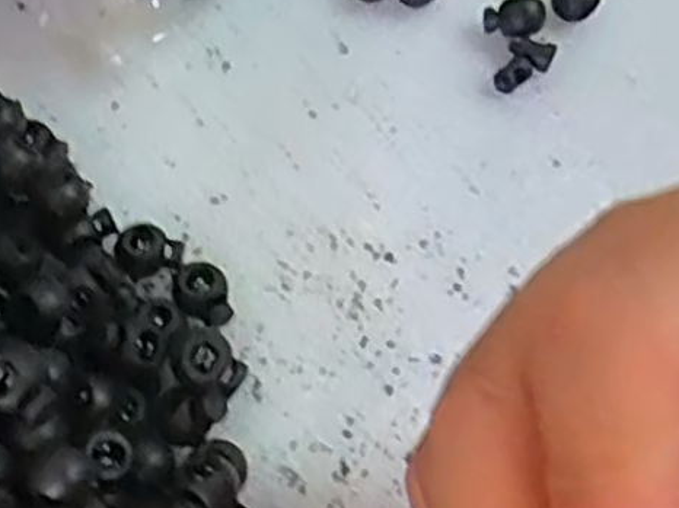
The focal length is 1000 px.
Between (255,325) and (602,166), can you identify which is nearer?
(255,325)

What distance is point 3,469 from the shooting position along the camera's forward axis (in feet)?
0.703

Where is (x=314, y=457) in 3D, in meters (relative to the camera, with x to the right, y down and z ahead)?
(-0.007, 0.054, 0.263)

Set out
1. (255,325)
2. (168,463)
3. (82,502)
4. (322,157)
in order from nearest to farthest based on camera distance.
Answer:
(82,502) → (168,463) → (255,325) → (322,157)

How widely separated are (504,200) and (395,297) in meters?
0.050

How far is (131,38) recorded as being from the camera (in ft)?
1.049

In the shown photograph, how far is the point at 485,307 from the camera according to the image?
0.949ft

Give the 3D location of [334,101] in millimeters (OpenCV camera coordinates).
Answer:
(-2, -49, 324)

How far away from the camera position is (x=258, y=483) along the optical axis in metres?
0.257

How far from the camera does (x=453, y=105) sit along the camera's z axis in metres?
0.326

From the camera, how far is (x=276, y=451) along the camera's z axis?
0.263 metres

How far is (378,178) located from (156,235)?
2.80 inches

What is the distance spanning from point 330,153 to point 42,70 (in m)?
0.096

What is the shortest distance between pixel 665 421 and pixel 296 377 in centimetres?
16.5

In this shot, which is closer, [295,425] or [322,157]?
[295,425]

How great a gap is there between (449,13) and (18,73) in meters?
0.145

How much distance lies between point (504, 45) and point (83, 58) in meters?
0.138

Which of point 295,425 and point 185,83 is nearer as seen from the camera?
point 295,425

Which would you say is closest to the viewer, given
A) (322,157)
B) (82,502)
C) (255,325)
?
(82,502)

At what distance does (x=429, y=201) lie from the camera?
308mm

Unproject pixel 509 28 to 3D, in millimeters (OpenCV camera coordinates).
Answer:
(56, -74, 338)

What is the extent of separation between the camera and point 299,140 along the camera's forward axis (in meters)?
0.314

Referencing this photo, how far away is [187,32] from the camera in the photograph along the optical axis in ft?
1.084
